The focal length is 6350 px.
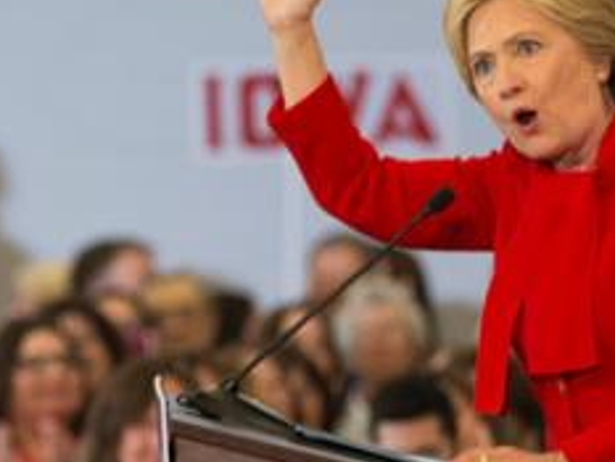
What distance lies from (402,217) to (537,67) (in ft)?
1.18

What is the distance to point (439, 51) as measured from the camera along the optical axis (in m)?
21.1

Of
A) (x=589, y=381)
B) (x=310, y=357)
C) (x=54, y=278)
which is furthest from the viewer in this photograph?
(x=54, y=278)

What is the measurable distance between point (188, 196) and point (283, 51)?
14580 millimetres

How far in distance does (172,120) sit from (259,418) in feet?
49.6

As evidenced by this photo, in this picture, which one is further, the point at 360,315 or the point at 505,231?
the point at 360,315

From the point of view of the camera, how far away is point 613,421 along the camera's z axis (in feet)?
21.0

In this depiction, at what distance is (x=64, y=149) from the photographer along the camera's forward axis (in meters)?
21.6

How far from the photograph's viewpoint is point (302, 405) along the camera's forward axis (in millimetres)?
13112

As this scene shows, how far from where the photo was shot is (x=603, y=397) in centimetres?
662

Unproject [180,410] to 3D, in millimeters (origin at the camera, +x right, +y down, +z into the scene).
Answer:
(-128, 181, 6411)

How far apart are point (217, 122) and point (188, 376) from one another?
9.20 metres

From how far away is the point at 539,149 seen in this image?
6749mm

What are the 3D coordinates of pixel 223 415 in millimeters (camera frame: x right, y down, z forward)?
(-86, 187, 6432)

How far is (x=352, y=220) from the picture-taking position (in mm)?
7013

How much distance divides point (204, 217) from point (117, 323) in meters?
5.58

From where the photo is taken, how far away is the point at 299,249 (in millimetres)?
21417

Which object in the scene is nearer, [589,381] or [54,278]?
[589,381]

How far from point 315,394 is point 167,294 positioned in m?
3.28

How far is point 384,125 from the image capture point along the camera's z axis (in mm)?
21219

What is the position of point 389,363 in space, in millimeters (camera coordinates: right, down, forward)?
(191, 309, 14853)

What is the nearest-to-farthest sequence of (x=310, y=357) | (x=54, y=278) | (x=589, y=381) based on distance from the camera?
1. (x=589, y=381)
2. (x=310, y=357)
3. (x=54, y=278)

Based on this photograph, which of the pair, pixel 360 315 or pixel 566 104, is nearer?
pixel 566 104
